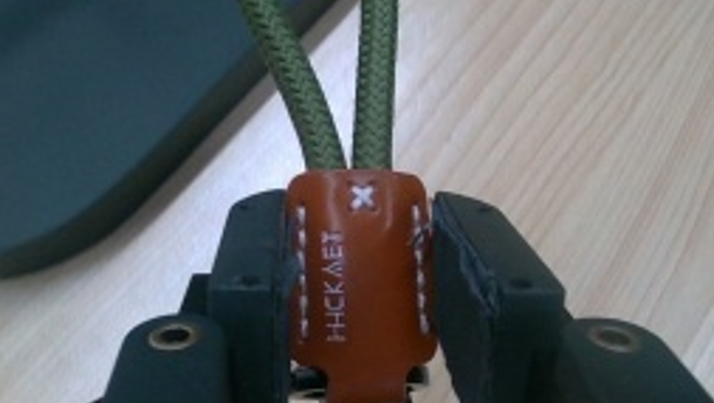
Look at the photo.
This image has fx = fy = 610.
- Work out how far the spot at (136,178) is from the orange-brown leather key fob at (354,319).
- 139 mm.
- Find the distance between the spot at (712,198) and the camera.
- 259 mm.
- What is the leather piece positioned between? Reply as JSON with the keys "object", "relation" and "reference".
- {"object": "leather piece", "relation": "between", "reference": "gripper jaws"}
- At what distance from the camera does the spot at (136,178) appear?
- 208 mm.
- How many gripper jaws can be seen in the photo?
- Two
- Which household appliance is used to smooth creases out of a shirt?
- An iron
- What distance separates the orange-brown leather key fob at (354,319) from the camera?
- 95 mm.
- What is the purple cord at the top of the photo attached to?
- The cord is green, not purple; it's attached to the leather piece.
